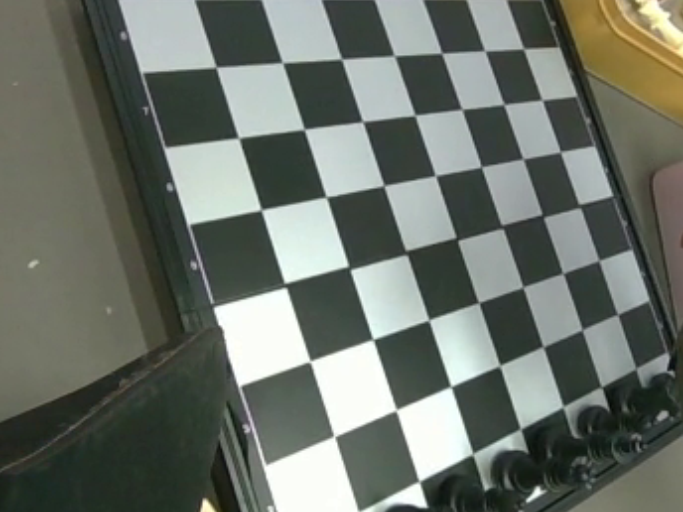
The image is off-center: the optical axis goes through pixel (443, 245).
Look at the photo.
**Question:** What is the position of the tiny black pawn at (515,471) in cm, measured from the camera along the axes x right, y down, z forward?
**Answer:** [3.6, 11.4, 39.0]

